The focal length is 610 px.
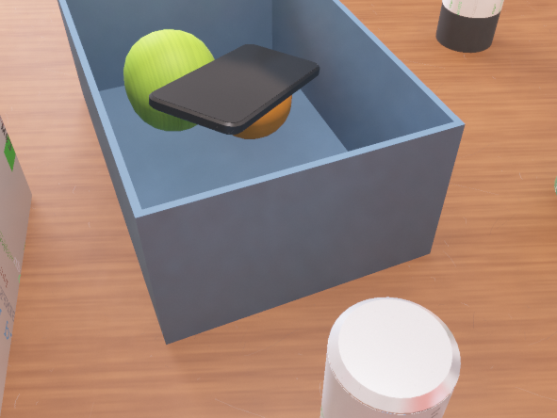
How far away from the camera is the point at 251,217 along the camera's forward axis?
1.140 ft

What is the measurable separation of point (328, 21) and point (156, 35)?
0.137m

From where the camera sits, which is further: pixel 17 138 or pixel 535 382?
pixel 17 138

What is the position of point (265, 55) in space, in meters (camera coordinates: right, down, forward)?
(-0.010, -0.120, 0.480)

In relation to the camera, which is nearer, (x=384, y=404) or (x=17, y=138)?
(x=384, y=404)

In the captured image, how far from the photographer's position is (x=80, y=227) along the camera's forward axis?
1.547 feet

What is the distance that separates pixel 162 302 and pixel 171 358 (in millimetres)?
46

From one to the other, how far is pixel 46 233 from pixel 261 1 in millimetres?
300

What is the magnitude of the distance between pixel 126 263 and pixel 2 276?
3.30 inches

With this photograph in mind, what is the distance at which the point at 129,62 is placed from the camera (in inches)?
17.88

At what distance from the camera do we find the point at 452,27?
63.3cm

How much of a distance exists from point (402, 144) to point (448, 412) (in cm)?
16.2

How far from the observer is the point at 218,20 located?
1.935ft

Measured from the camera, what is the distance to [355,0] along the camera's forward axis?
72.5 cm

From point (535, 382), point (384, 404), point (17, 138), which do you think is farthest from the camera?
point (17, 138)

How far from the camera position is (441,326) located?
0.251 m

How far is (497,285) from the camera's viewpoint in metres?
0.432

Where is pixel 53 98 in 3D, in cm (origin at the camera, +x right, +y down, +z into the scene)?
(-21.6, -10.6, 58.8)

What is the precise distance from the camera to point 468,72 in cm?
61.9

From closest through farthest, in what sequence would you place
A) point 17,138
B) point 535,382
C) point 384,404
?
point 384,404 < point 535,382 < point 17,138

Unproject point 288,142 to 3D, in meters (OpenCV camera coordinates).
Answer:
(0.009, -0.058, 0.537)

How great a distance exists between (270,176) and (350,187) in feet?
0.184
